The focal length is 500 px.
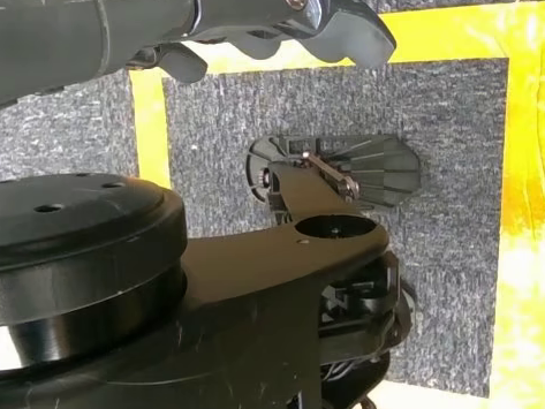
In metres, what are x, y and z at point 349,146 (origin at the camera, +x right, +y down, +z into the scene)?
(0.098, -0.074, 0.636)

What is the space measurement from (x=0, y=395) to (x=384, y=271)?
176 millimetres

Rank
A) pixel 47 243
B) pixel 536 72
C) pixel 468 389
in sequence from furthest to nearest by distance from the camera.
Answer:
pixel 468 389 → pixel 536 72 → pixel 47 243

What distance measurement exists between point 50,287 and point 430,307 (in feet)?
1.959

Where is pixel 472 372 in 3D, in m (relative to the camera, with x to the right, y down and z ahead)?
(0.262, 0.219, 0.660)

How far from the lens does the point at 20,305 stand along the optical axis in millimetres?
133

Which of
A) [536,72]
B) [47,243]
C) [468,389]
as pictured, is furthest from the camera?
[468,389]

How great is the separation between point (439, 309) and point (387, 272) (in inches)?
17.43

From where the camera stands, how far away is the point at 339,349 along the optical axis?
22.8 cm

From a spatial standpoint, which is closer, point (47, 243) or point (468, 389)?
point (47, 243)

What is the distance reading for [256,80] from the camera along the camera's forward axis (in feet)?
2.222

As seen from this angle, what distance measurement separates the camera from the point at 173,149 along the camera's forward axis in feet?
2.524

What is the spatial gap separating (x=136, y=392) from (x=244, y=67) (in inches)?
22.91

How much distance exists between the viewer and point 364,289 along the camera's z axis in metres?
0.250

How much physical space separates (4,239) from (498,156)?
21.87 inches

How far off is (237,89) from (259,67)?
4.7cm

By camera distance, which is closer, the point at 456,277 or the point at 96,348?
the point at 96,348

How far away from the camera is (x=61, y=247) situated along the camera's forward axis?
0.138 metres

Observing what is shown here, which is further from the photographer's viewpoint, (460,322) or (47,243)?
(460,322)

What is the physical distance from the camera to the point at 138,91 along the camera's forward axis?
76.9 centimetres

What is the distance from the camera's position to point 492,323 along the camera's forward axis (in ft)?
2.072

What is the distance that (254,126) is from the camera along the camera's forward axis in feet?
2.292

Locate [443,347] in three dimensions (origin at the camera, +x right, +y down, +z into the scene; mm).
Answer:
(225, 188, 667)
